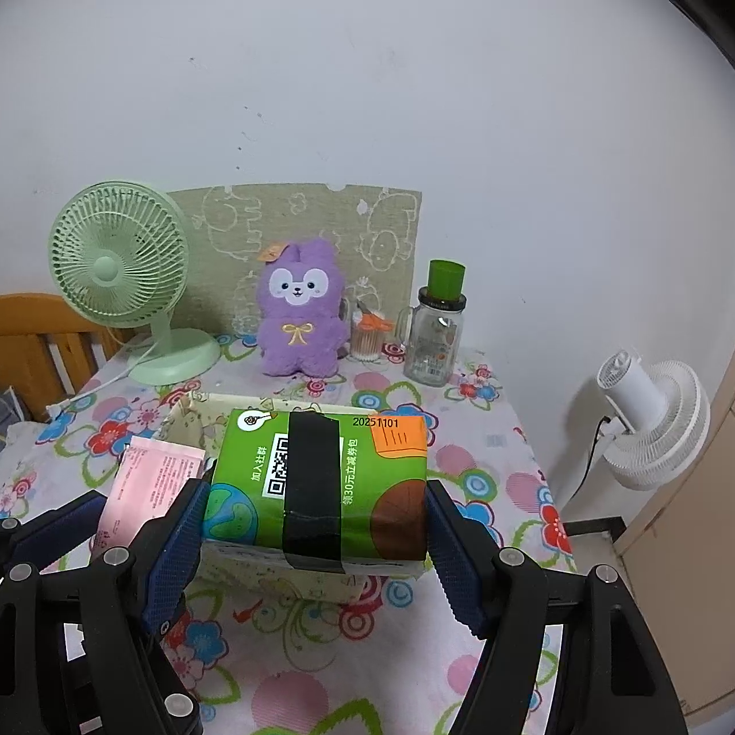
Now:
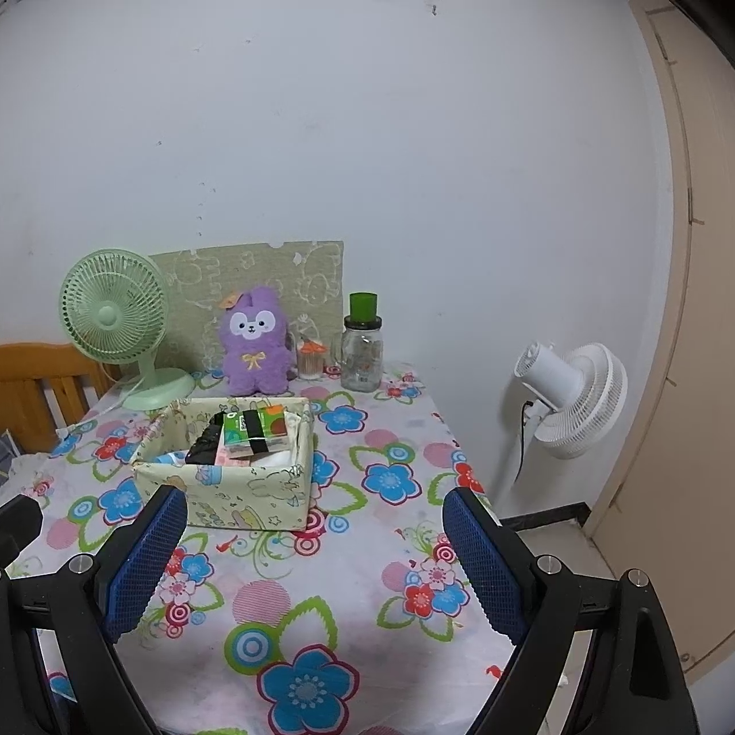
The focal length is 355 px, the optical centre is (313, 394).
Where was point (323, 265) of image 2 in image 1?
[394, 219]
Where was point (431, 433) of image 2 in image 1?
[513, 457]
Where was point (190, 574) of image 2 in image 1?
[197, 650]
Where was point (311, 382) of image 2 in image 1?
[366, 364]
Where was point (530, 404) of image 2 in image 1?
[607, 420]
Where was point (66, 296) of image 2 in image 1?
[57, 242]
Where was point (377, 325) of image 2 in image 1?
[461, 306]
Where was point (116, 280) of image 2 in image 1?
[120, 222]
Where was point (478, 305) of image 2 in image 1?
[568, 294]
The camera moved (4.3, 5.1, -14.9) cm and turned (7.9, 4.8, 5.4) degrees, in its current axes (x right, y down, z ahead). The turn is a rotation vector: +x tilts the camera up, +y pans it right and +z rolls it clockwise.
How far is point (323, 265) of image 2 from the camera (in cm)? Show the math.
Match in image 1: (394, 219)
Lens distortion: too large to triangulate
Depth by eye ≈ 71.5 cm
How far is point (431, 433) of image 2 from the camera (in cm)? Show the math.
Match in image 1: (513, 457)
Lens distortion: too large to triangulate
Depth by eye ≈ 55.6 cm
